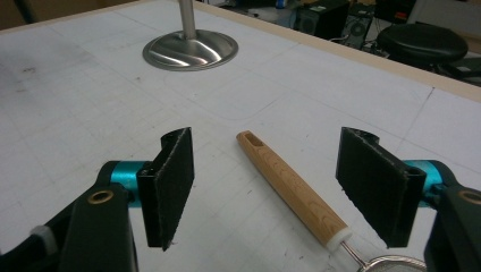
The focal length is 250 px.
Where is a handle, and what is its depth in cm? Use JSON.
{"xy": [326, 224], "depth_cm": 15.5}
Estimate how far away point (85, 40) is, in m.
0.41
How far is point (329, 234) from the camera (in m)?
0.15
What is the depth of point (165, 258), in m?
0.16
